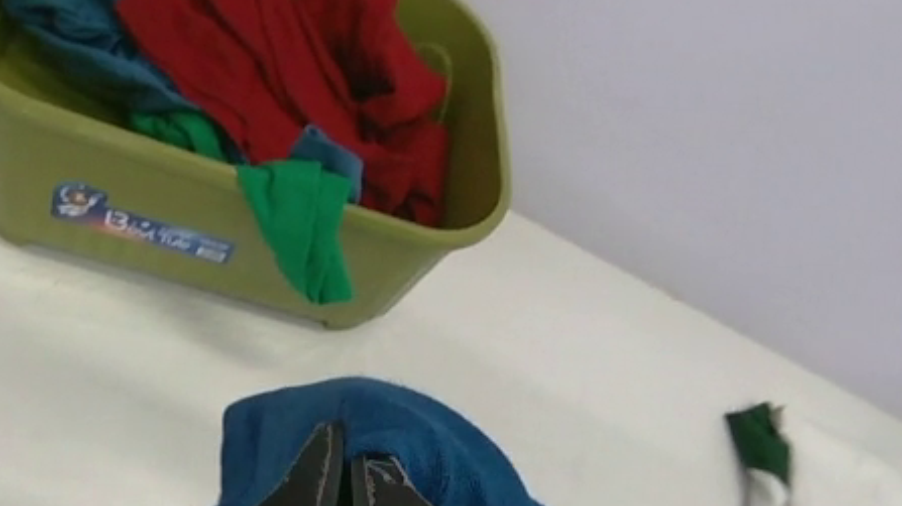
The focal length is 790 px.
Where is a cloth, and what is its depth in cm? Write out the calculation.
Position in the image: (273, 61)
Edge pixels: (118, 9), (430, 113)
Apparent span = sqrt((430 - 118)**2 + (113 - 9)**2) = 329 px
True span ~ 24.2 cm
Depth = focal length * true span / apparent span = 790 * 24.2 / 329 = 58.1 cm
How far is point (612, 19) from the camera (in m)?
0.648
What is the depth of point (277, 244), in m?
0.473
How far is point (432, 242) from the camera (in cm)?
51.7
